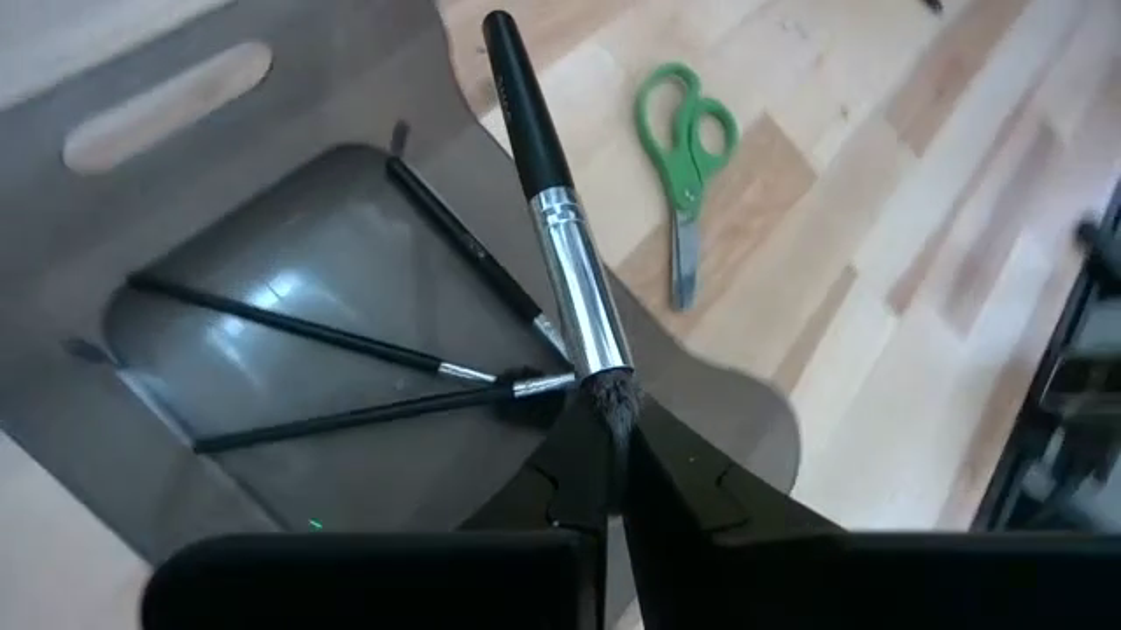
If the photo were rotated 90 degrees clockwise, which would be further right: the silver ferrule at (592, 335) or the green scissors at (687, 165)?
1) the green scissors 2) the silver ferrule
1)
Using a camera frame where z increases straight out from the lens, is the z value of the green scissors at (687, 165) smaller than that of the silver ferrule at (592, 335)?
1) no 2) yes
1)
